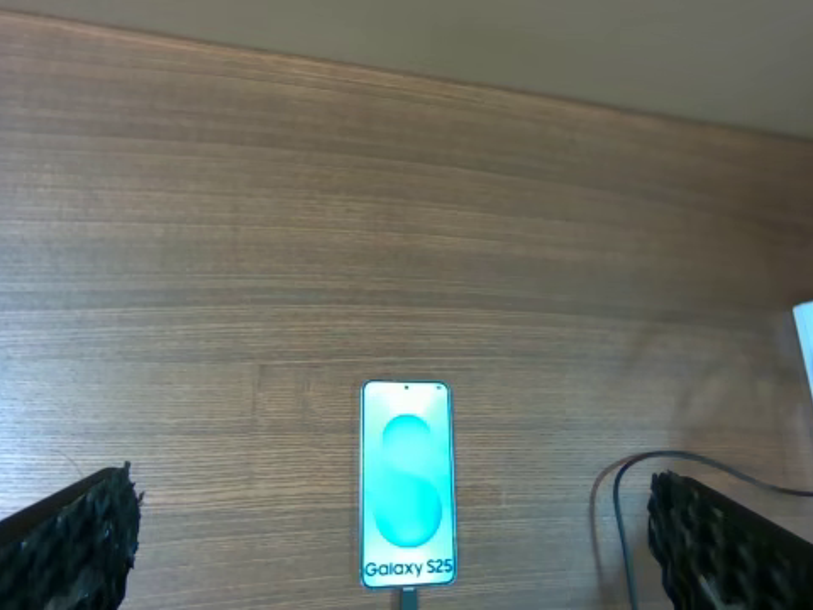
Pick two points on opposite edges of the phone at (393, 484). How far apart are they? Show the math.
True size ≈ 7.0 cm
Edges: (359, 484), (453, 484)
Size in the image = 453 - 359 = 94 px
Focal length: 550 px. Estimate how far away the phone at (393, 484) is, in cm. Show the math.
Depth = focal length · true size / size in the image = 550 · 7.0 / 94 = 41.0 cm
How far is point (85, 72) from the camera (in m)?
0.444
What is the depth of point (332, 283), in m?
0.445
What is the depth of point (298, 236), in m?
0.450
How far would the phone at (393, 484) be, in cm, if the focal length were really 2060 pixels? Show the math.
Depth = focal length · true size / size in the image = 2060 · 7.0 / 94 = 153.4 cm
